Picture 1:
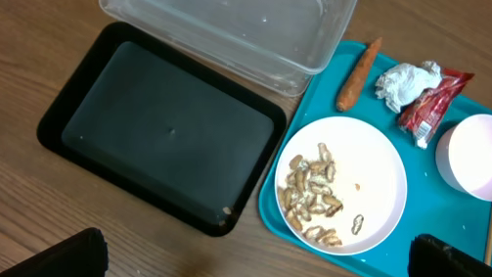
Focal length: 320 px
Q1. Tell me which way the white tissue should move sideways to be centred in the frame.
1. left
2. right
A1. 1.

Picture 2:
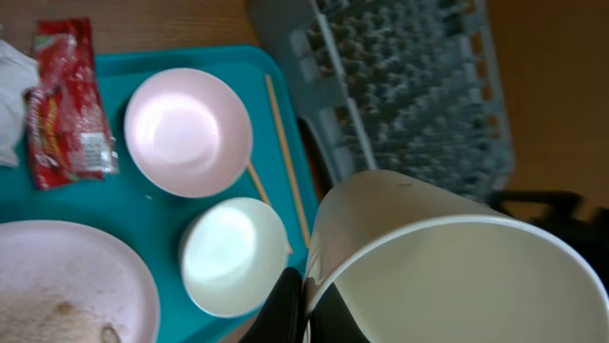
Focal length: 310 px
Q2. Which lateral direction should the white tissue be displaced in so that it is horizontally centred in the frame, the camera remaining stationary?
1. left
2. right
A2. 2.

